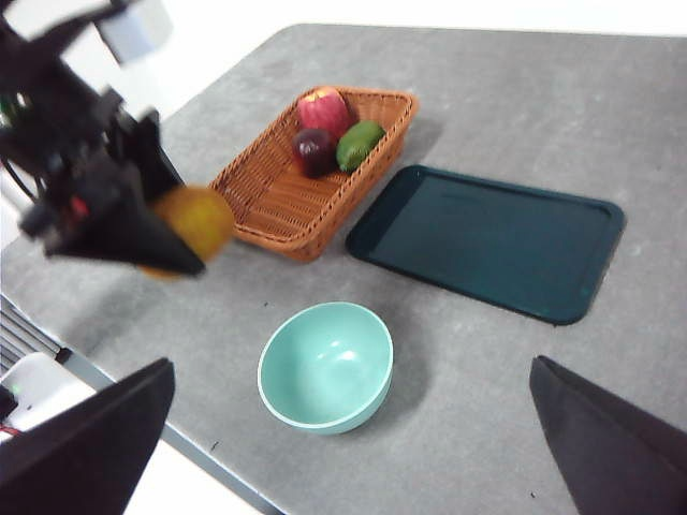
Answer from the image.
**Question:** Is the red apple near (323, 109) too wide to grasp if the fingers open to 20 centimeters?
**Answer:** no

**Question:** Image-space vertical direction of the brown wicker basket near (290, 214) relative to the red apple: up or down?
**Answer:** down

